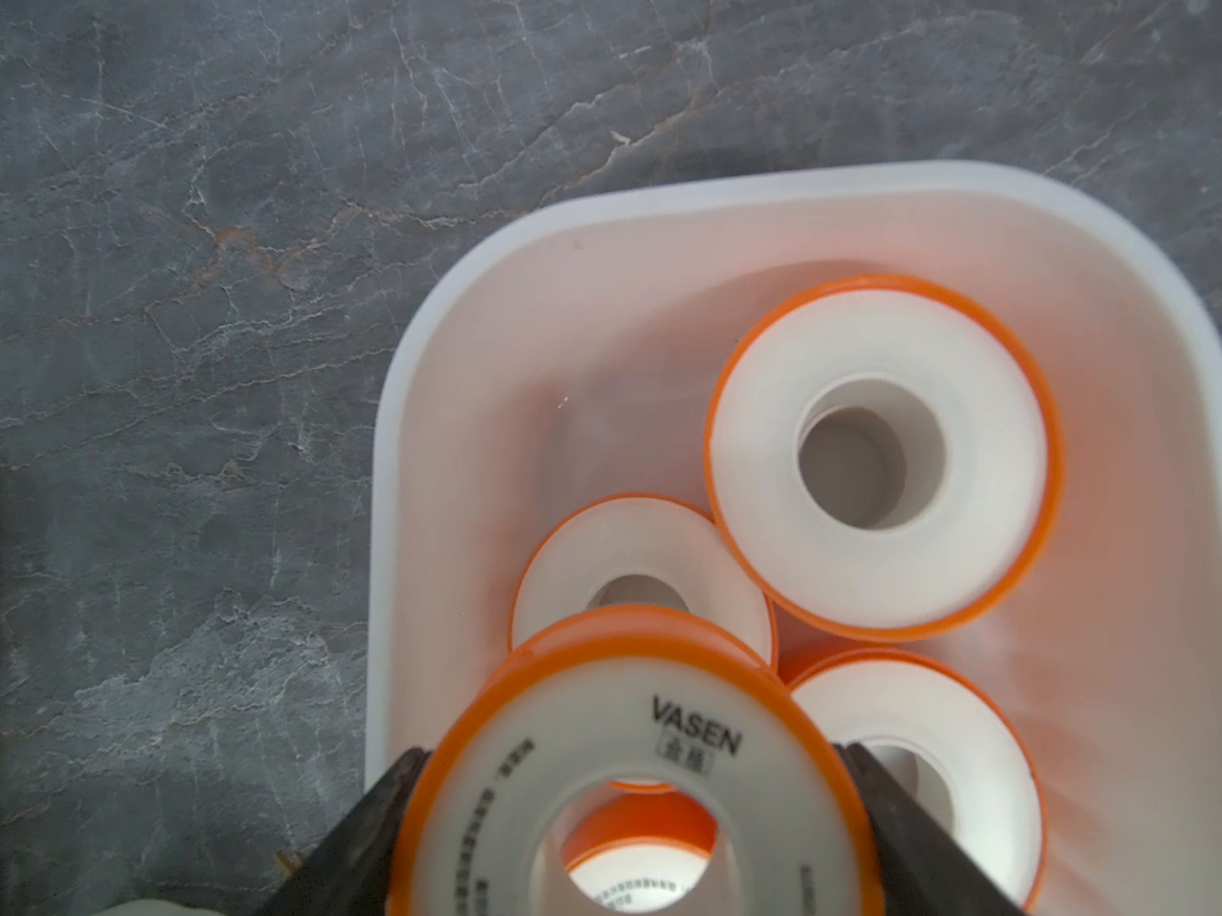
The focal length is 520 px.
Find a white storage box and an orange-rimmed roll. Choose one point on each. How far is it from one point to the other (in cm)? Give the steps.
White storage box: at (569, 339), depth ≈ 14.3 cm
Orange-rimmed roll: at (637, 693), depth ≈ 7.6 cm
Gap in the image plane ≈ 6.7 cm
Depth gap = 14.3 − 7.6 = 6.7 cm
Straight-line distance = √(gap in the image plane² + depth gap²) = √(6.7² + 6.7²) = 9.5 cm
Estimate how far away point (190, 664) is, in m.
0.182
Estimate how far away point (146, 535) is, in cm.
18.9
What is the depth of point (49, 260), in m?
0.205
